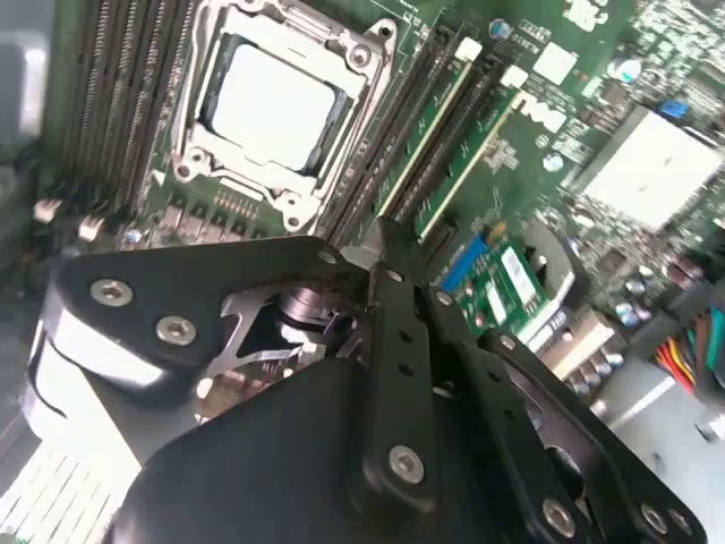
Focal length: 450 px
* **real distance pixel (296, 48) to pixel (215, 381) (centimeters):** 18.5
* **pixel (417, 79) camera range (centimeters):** 18.4
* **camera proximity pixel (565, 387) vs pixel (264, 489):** pixel (264, 489)
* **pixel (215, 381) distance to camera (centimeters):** 26.1
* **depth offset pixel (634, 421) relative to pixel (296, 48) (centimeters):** 7.0
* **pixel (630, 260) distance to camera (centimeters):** 22.9
